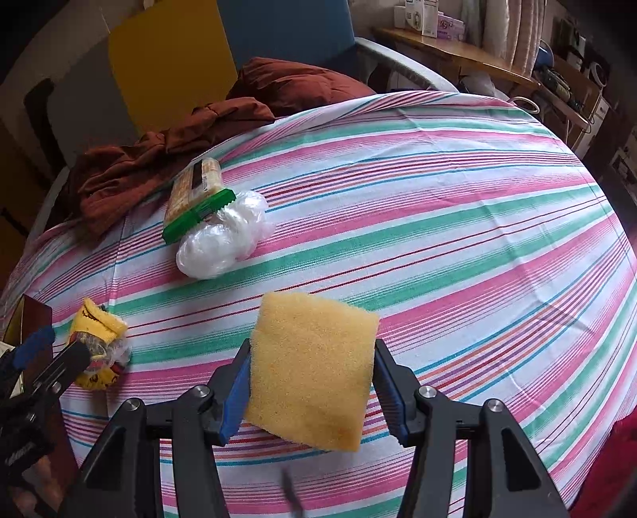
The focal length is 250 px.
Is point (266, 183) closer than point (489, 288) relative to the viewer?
No

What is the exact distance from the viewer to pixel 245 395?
0.295 ft

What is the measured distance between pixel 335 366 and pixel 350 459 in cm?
7.5

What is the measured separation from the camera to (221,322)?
0.160 metres

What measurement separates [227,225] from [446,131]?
0.270 m

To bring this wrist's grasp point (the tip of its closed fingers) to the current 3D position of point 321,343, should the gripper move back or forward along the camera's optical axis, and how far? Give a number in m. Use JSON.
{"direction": "back", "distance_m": 0.031}

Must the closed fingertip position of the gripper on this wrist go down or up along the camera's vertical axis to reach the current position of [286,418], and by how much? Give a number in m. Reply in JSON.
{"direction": "down", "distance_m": 0.022}

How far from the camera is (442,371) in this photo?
0.428 feet

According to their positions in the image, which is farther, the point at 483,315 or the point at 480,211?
the point at 480,211

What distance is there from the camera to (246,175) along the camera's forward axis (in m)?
0.218

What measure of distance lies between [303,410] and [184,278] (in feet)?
0.467

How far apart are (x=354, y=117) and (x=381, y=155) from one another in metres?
0.076

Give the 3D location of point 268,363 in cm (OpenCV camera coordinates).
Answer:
(-1.9, 3.6, 9.8)

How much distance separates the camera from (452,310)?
146mm

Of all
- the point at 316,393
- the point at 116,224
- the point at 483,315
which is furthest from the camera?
the point at 116,224

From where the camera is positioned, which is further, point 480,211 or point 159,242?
point 159,242

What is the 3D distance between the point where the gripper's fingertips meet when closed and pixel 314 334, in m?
0.032

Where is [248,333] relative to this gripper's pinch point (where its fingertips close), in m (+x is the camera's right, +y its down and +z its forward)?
(-0.044, 0.000, 0.026)

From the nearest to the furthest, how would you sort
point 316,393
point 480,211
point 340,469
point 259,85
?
1. point 316,393
2. point 340,469
3. point 480,211
4. point 259,85

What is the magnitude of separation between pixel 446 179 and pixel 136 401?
0.267m

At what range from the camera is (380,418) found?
0.124 meters

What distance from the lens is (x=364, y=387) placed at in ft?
0.304

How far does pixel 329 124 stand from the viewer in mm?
237

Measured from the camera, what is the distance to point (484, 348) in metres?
0.131

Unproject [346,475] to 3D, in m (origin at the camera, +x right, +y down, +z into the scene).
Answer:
(0.020, 0.117, 0.109)

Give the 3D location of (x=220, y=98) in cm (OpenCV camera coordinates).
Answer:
(-28.3, -54.8, 55.8)

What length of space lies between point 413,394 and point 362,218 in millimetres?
139
